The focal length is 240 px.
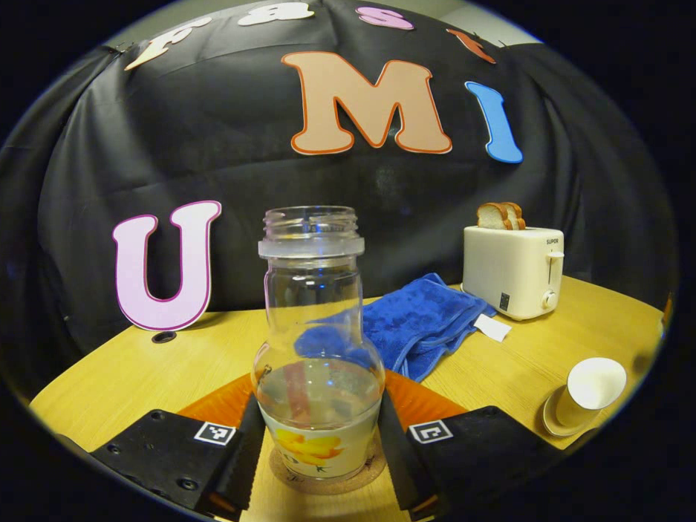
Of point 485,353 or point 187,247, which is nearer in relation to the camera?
point 485,353

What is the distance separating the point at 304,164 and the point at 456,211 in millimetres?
394

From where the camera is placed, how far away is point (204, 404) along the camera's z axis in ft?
0.25

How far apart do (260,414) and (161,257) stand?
0.56 meters

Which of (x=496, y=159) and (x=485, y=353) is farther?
(x=496, y=159)

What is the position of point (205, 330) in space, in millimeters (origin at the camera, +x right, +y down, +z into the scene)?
(-285, 160, 400)

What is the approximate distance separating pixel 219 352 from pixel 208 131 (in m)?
0.52

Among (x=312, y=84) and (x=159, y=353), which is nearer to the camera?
(x=159, y=353)

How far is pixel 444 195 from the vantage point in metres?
0.54

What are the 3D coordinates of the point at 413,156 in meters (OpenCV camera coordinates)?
(0.157, -0.274, 0.490)

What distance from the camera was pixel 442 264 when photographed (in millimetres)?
598

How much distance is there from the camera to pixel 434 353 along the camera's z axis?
259 mm

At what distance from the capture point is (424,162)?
0.50 m

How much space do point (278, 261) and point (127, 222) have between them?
0.62 metres

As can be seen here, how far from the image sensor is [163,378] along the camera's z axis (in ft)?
0.71

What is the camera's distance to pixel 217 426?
5.8cm

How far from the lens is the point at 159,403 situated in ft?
0.54
